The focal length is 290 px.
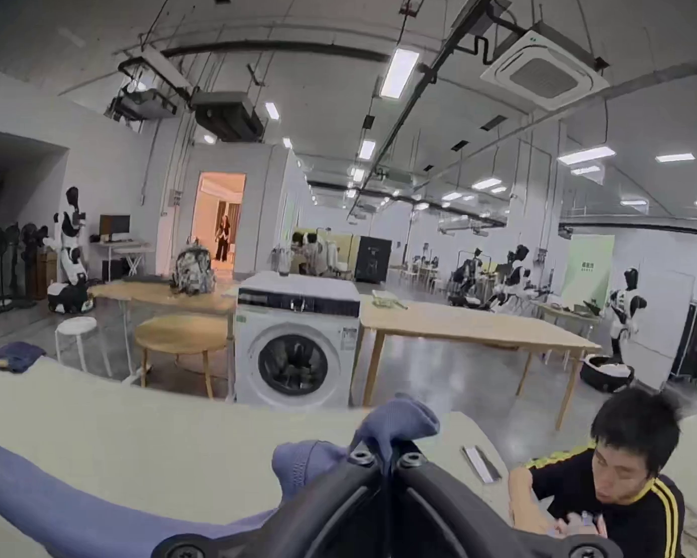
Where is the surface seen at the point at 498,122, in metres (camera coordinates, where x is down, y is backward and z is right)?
(-4.326, -6.240, 3.794)

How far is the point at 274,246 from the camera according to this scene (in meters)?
6.199

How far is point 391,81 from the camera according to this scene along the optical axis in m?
3.323

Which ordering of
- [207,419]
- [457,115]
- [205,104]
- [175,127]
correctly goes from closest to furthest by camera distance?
1. [207,419]
2. [205,104]
3. [175,127]
4. [457,115]

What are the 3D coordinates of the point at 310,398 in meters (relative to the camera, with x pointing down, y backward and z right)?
(0.597, -1.360, -0.203)

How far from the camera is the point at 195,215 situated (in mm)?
5961

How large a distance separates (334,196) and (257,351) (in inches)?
287.64

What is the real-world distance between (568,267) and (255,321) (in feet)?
16.981

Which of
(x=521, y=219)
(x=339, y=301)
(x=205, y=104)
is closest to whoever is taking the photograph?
(x=339, y=301)

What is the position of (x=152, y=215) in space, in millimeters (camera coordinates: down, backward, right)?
(-1425, -5039, -4074)

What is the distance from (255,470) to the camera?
0.545 m

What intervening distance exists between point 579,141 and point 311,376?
840.8 cm

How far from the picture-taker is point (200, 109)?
14.137 feet

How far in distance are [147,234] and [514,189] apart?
8238 mm

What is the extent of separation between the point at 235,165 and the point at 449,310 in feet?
18.930

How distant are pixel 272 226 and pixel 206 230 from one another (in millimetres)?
1705

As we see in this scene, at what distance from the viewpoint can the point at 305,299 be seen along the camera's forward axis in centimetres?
129.0

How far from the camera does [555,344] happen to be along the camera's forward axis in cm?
141.5

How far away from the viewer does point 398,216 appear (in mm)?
8110

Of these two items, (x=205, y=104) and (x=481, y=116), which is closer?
(x=205, y=104)

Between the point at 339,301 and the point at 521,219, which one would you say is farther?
the point at 521,219

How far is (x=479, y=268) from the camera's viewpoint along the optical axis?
245.56 inches

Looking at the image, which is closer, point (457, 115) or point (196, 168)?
point (196, 168)
